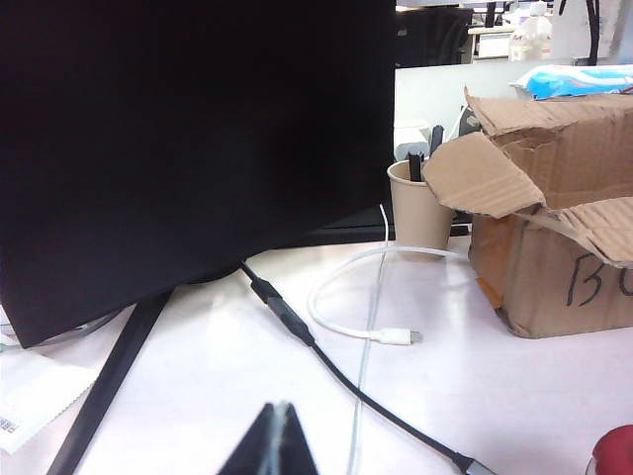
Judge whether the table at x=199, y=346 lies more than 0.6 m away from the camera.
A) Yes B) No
B
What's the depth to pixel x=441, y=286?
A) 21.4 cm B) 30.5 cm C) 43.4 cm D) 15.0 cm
C
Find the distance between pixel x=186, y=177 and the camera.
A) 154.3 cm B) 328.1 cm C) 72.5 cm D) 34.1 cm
D
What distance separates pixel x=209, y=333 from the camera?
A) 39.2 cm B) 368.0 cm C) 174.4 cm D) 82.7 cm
A
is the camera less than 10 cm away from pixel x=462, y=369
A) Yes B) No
B
